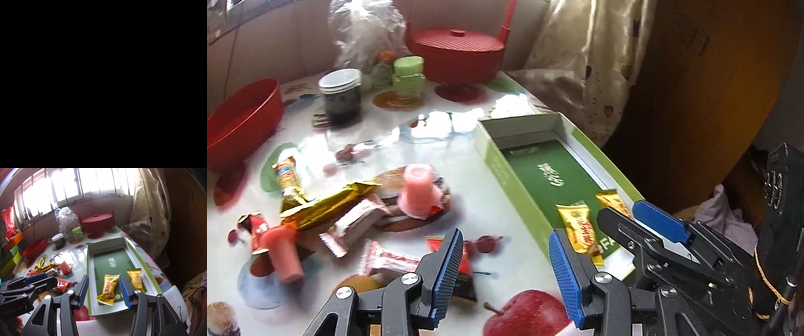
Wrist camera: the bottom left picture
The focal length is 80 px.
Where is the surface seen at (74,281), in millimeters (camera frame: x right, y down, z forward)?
(-86, 76, 221)

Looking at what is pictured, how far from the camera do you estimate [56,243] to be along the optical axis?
1.278 ft

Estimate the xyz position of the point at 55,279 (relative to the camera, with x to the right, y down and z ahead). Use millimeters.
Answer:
(-80, 40, 113)

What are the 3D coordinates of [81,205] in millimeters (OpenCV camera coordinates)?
(-169, -401, 521)

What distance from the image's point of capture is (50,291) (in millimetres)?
196

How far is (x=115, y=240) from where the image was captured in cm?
30.3

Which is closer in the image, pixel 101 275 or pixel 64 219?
pixel 101 275

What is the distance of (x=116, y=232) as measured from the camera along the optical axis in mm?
432

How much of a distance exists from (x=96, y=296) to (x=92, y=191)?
757mm

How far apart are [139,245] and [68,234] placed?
523 mm

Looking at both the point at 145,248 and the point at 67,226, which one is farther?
the point at 145,248

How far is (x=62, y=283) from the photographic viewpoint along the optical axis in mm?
202

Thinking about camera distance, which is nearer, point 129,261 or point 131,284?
point 131,284

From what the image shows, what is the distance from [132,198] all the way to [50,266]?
0.816 m

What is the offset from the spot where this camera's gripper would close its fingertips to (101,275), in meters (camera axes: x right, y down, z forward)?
(-0.007, 0.019, 0.093)

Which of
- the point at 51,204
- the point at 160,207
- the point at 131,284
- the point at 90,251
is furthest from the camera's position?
the point at 51,204

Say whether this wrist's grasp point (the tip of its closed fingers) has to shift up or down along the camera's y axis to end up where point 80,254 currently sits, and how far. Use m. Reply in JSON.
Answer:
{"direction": "up", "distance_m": 0.041}

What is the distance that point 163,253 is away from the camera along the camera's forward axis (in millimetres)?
557

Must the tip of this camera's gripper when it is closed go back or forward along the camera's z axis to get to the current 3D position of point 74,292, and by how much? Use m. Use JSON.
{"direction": "back", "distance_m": 0.054}

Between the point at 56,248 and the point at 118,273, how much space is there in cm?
37.5

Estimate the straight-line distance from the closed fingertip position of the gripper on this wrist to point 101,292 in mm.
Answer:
75

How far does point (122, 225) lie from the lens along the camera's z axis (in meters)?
0.699

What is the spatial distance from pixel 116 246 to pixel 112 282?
169 millimetres

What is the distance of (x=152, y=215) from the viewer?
0.450 m

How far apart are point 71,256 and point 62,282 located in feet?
0.445

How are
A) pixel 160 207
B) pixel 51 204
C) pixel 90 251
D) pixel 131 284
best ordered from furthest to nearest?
pixel 51 204, pixel 160 207, pixel 90 251, pixel 131 284

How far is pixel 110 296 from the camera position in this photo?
0.156m
